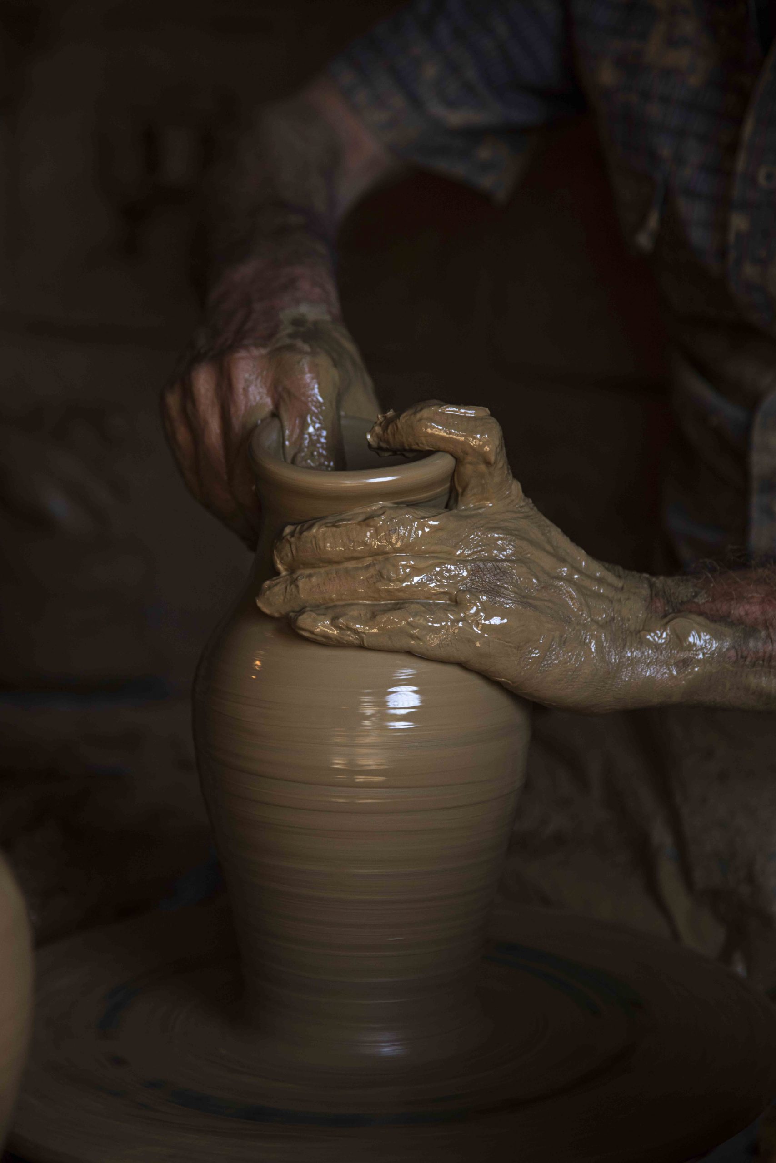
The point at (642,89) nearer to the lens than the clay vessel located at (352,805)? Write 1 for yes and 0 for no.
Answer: 0
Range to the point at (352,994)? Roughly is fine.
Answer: 89 centimetres
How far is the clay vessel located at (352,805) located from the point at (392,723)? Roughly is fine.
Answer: 4 centimetres
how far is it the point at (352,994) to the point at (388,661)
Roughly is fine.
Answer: 16 centimetres
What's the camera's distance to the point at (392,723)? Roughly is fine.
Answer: 86 centimetres
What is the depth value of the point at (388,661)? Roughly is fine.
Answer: 86 centimetres
